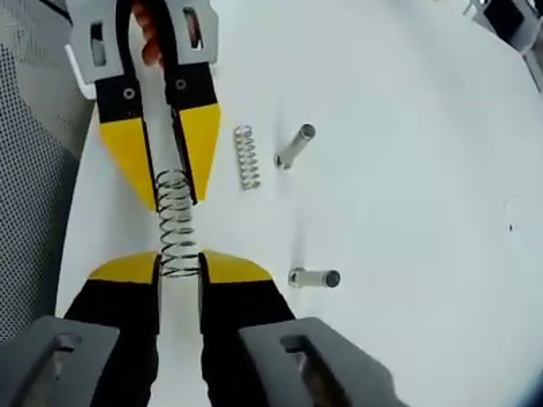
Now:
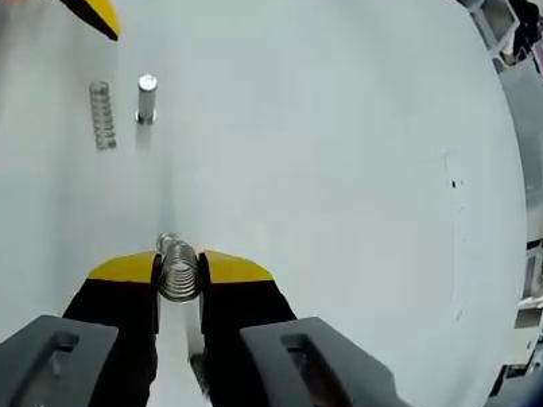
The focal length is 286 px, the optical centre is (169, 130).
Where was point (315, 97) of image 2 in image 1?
[409, 146]
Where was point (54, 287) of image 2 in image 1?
[189, 318]
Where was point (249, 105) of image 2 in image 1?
[362, 153]
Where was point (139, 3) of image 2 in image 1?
[264, 53]
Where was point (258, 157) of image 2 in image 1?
[369, 198]
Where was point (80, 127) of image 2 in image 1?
[223, 166]
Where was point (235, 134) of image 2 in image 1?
[352, 178]
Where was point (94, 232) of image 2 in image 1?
hidden
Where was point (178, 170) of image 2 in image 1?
[310, 209]
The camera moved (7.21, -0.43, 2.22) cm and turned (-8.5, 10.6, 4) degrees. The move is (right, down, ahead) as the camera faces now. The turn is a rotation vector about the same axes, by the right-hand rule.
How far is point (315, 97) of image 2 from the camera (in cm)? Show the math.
In image 1: (409, 146)
Lens distortion: too large to triangulate
Depth ≈ 25.2 cm
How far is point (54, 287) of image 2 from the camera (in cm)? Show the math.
In image 1: (189, 318)
Lens distortion: too large to triangulate
Depth ≈ 17.3 cm
